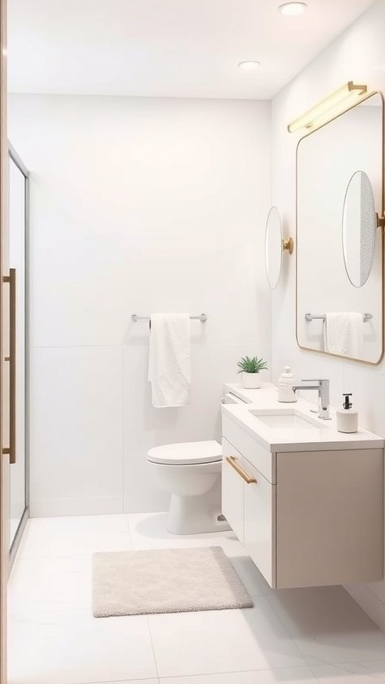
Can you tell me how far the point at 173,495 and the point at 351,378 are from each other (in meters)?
1.41

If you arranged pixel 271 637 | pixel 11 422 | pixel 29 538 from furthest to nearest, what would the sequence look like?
pixel 29 538, pixel 271 637, pixel 11 422

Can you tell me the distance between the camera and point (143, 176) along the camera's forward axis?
452 cm

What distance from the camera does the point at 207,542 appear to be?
400 cm

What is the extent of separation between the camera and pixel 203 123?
4556 mm

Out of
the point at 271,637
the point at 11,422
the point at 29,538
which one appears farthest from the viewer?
the point at 29,538

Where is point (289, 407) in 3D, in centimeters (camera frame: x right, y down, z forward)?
(45, 31, 361)

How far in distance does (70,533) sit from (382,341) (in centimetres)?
216

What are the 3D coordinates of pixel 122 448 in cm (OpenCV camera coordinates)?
(-41, 63, 459)

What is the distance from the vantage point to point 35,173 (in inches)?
174

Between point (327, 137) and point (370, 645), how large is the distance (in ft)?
6.98

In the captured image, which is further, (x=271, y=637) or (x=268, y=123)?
(x=268, y=123)

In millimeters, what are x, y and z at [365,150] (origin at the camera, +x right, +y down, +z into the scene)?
(692, -767, 3060)

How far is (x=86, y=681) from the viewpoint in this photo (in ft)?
8.48

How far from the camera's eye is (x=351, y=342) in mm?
3226

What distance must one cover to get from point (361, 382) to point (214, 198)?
189 centimetres

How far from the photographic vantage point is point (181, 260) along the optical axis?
4593 millimetres

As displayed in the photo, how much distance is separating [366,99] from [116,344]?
7.02 ft

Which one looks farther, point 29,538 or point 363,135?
point 29,538

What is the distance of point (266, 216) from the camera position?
183 inches

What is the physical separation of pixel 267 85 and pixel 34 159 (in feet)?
4.57

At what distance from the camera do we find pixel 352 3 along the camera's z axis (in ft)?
9.86

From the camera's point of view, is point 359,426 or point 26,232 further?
point 26,232
